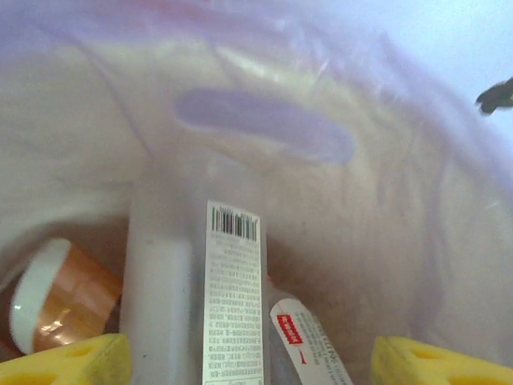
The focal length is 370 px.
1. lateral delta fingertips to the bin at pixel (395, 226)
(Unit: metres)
0.068m to the right
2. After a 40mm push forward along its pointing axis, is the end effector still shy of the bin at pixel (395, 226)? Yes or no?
yes
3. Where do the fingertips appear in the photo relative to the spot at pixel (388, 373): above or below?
above
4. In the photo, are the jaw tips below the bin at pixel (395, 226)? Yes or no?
yes
